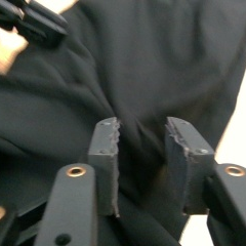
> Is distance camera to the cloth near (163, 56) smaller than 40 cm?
Yes
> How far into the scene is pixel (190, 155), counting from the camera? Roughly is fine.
Approx. 7 cm
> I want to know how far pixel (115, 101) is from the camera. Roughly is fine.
Approx. 17 cm
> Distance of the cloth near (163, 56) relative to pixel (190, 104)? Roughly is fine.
Approx. 5 cm
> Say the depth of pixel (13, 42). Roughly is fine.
Approx. 29 cm
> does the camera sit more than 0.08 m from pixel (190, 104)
Yes
